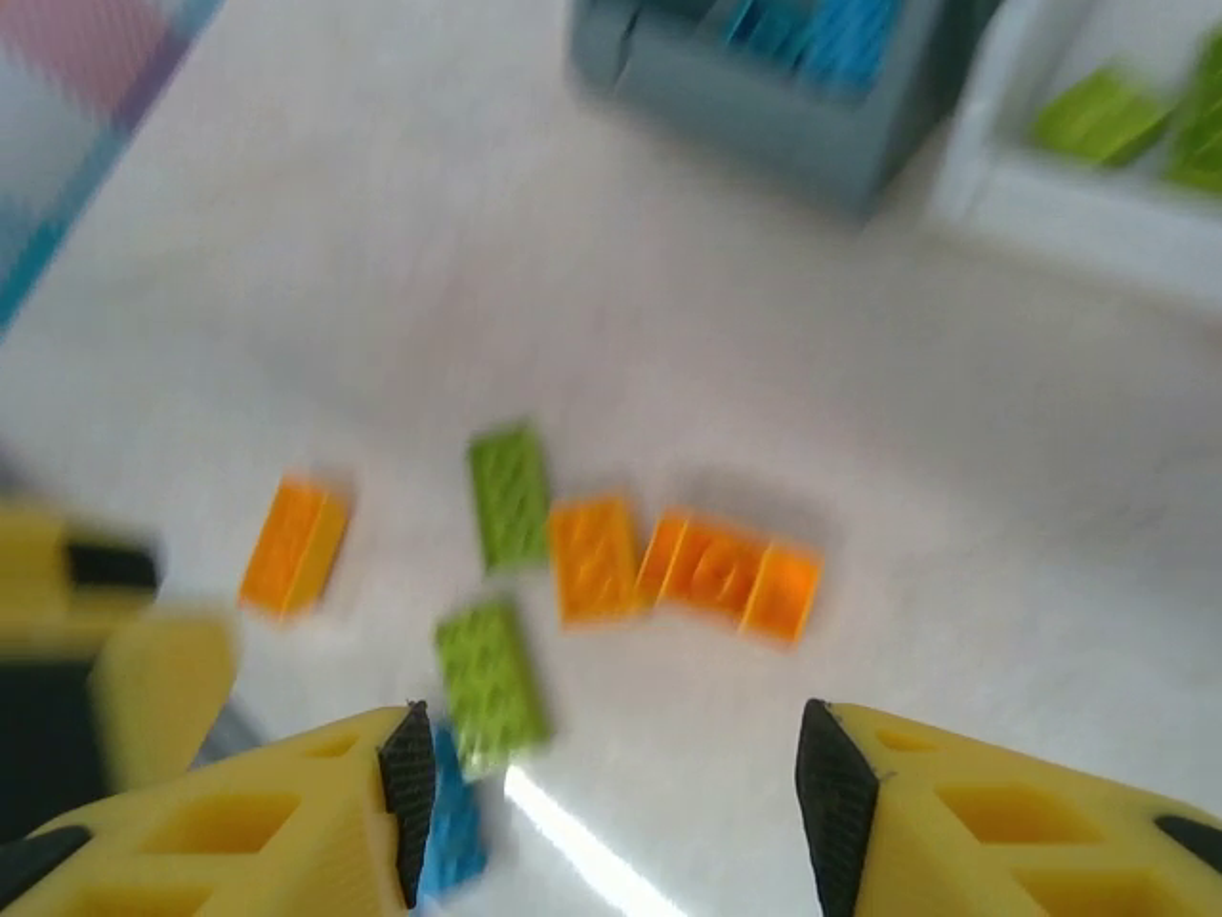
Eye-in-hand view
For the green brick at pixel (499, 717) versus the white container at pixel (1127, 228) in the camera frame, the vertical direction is down.
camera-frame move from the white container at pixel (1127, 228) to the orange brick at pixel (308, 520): 12.2 inches to the left, 4.1 inches down and 4.4 inches forward
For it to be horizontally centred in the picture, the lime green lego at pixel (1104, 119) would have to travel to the left.
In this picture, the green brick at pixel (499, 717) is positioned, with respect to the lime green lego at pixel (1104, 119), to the left.
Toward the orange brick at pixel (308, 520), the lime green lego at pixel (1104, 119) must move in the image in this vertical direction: down.
